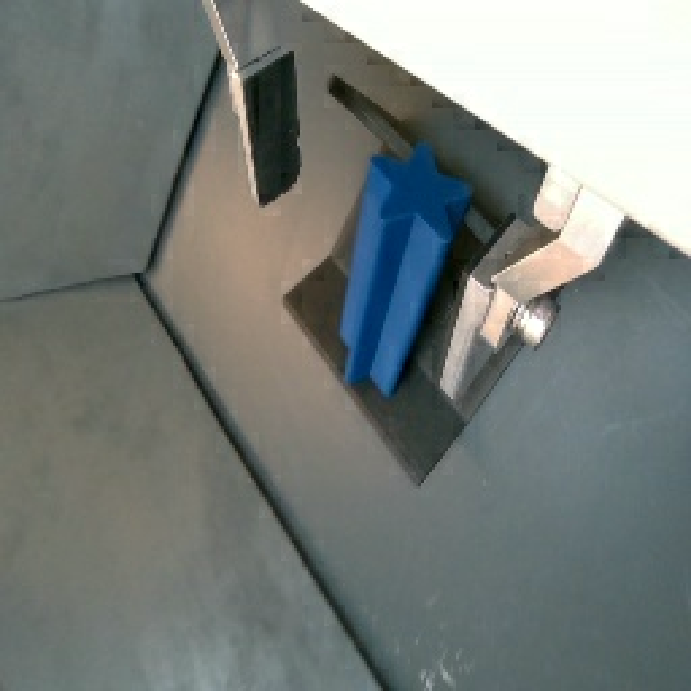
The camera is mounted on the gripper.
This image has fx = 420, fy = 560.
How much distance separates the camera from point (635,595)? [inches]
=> About 8.3 inches.
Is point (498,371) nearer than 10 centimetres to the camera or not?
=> Nope.
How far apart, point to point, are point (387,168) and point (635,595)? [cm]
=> About 20.2 centimetres.
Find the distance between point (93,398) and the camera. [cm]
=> About 36.0 centimetres.
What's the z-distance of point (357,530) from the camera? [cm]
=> About 29.8 centimetres.
